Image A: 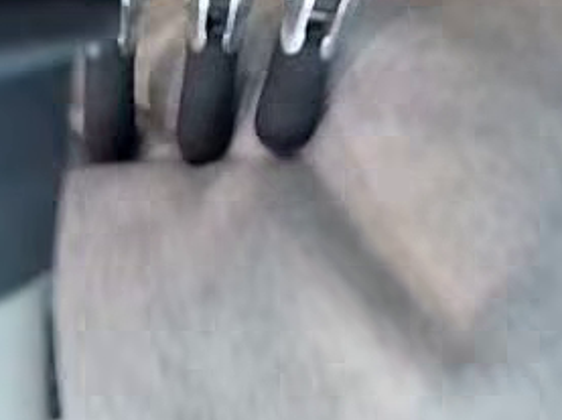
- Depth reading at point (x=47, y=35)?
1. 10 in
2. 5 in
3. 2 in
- 3.
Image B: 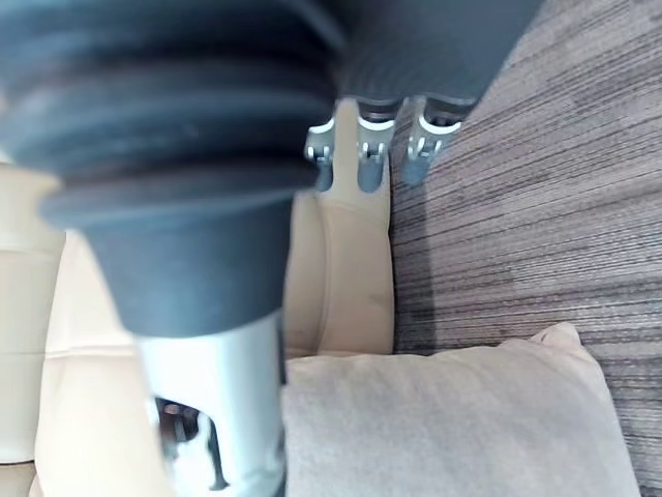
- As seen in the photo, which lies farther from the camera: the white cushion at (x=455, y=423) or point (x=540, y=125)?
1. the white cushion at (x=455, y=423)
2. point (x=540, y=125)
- 2.
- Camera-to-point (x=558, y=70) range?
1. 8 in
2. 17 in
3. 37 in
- 2.
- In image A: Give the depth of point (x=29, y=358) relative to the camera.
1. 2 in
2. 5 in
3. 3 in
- 3.
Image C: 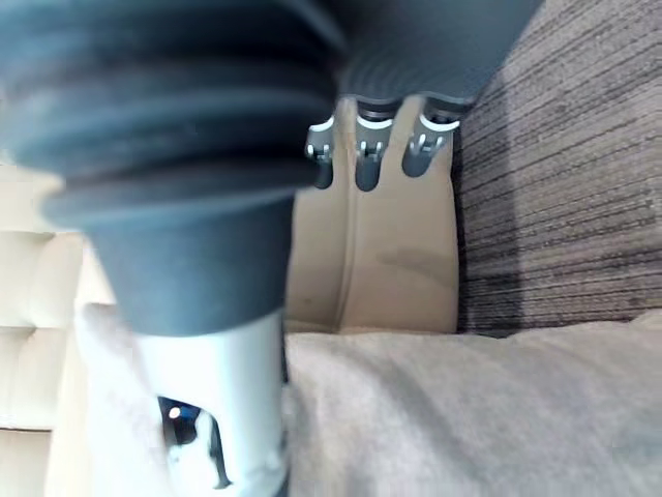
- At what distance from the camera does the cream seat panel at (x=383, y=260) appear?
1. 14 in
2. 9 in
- 1.
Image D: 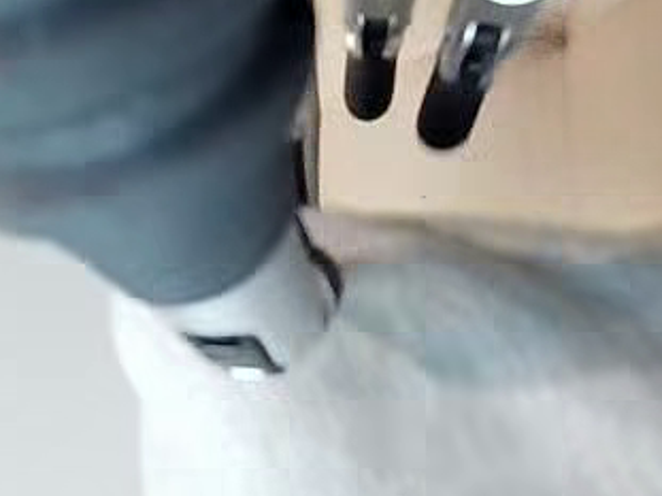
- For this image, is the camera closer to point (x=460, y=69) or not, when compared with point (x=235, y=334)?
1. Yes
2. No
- 2.
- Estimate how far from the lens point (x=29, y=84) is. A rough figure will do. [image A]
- 2 in.
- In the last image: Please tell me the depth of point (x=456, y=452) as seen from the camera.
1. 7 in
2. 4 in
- 2.
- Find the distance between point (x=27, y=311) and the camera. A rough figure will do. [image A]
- 3 in.
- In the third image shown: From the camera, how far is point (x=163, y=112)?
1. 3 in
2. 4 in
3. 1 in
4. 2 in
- 4.
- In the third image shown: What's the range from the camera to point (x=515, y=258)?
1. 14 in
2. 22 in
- 1.
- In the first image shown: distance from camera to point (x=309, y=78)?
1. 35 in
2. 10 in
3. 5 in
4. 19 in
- 3.
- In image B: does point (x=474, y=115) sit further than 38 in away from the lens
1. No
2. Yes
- 1.
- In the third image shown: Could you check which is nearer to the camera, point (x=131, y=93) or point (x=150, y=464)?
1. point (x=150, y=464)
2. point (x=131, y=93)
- 2.
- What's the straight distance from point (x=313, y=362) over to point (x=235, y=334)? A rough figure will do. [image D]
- 1 in.
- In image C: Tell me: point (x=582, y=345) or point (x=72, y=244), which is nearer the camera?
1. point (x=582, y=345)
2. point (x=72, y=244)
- 1.
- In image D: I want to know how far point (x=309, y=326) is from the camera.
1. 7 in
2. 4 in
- 2.
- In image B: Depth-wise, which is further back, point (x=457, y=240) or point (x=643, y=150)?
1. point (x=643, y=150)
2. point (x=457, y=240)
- 2.
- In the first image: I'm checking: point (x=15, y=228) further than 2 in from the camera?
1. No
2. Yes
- 2.
